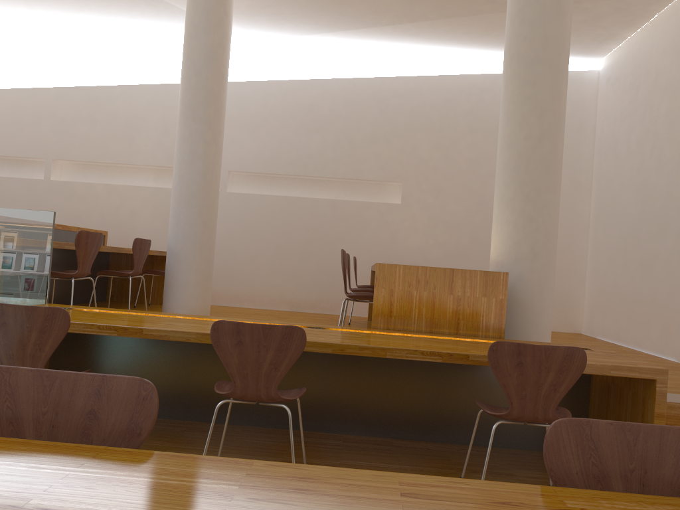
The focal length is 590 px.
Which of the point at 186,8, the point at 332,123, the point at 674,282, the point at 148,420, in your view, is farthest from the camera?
the point at 332,123

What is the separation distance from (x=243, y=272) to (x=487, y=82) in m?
3.71

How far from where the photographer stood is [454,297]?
3.38 meters

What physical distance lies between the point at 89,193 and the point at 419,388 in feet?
17.9

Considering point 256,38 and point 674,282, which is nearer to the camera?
point 674,282

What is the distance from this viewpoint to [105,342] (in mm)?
3408

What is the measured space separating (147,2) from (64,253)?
290cm

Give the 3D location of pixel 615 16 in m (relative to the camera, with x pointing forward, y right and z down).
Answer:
(5.70, 2.67, -2.31)

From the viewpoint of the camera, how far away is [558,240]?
6959 mm

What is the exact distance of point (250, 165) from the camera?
7146 millimetres

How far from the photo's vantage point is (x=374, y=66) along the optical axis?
723cm

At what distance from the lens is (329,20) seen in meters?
6.36

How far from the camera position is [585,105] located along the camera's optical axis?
698 centimetres

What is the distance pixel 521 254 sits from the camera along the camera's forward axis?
379 cm

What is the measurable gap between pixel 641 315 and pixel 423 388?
3190mm

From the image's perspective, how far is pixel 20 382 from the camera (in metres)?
1.17

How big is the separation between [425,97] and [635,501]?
657cm

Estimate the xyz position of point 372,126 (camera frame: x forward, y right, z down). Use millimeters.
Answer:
(7092, 396, -1548)

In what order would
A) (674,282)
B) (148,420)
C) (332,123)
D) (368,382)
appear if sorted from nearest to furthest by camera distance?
(148,420) → (368,382) → (674,282) → (332,123)

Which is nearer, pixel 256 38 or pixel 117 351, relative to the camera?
pixel 117 351

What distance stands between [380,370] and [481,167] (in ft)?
14.2

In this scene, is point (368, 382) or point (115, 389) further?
point (368, 382)

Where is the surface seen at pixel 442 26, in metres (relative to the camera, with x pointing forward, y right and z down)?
(6.26, 1.09, -2.43)
